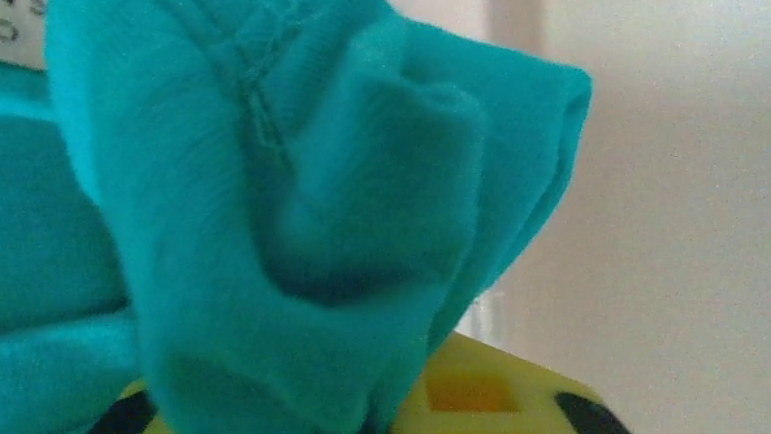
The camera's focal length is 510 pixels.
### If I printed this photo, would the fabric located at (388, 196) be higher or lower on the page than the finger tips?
Higher.

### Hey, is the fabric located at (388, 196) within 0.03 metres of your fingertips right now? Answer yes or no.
No.

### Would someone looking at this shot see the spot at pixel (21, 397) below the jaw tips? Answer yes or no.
Yes.

